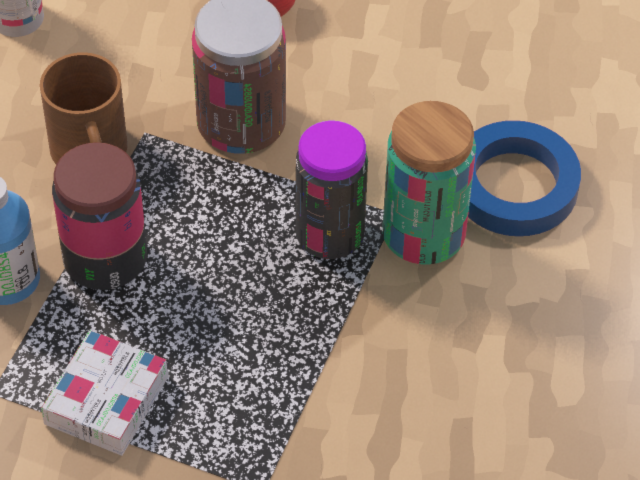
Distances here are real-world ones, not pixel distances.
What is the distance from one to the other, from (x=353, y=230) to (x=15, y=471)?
0.358 metres

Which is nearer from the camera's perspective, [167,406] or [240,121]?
[167,406]

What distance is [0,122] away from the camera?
6.132 ft

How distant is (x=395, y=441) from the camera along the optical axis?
5.477 feet

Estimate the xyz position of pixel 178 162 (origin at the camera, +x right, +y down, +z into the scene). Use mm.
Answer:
(-130, -71, 1841)

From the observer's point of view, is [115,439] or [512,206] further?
[512,206]

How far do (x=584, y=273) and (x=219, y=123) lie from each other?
1.164ft

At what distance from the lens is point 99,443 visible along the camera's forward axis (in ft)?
5.434

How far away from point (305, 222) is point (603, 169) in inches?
11.65

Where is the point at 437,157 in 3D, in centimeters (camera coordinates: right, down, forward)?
(9.7, -6.8, 166.1)

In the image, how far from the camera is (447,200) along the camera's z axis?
5.572ft

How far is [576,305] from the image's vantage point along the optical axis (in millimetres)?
1753

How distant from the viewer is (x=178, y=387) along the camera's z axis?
1697 millimetres

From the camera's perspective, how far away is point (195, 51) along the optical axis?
69.57 inches

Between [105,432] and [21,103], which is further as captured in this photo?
[21,103]

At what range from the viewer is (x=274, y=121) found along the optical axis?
5.997 ft

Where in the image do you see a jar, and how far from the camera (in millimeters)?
(428, 182), 1674 millimeters

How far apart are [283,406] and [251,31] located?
332mm
